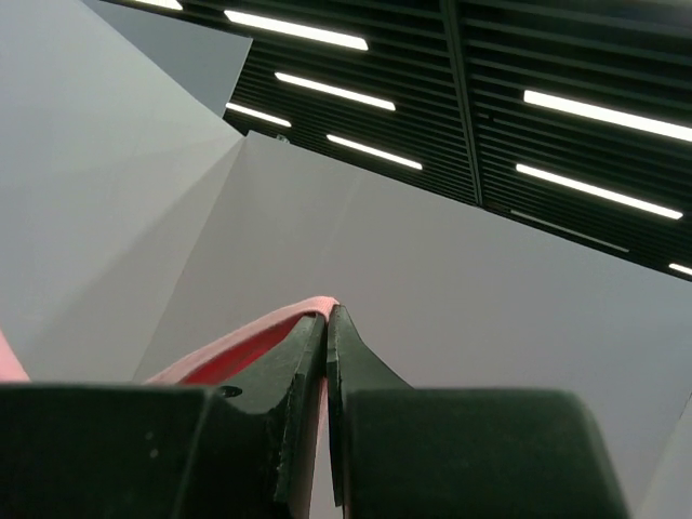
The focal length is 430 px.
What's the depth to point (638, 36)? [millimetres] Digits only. 1442
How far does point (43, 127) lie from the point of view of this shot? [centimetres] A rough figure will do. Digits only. 78
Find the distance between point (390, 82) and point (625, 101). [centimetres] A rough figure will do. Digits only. 105
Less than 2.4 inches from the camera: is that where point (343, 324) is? no
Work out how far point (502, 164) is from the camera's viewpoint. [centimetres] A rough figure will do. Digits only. 253
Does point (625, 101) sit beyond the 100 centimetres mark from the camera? yes
